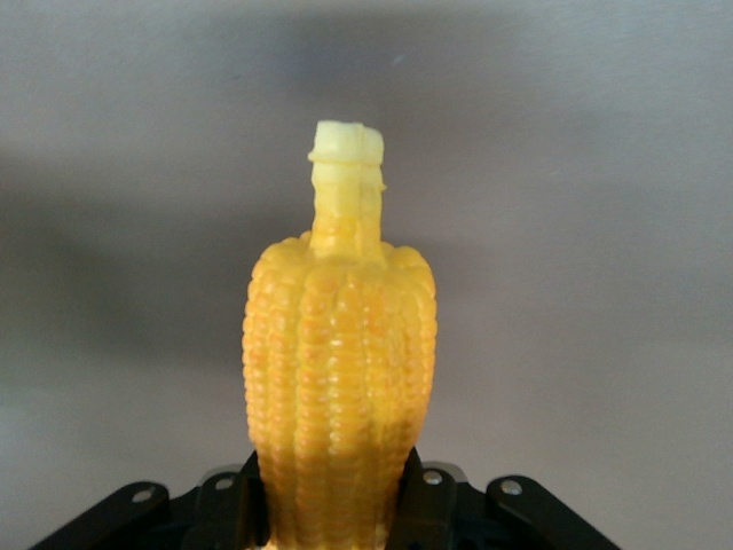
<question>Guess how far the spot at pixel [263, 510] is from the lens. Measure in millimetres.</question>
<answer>124 millimetres</answer>
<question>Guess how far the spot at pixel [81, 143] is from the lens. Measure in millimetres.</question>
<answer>250 millimetres</answer>
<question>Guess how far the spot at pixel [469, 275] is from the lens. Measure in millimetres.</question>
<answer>234 millimetres</answer>
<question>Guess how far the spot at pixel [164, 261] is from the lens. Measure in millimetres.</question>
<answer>279 millimetres</answer>
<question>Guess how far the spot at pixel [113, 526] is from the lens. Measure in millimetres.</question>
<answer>96 millimetres</answer>
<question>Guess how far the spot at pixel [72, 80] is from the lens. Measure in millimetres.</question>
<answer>232 millimetres</answer>
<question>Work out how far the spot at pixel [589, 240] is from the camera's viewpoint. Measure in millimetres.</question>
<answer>210 millimetres</answer>
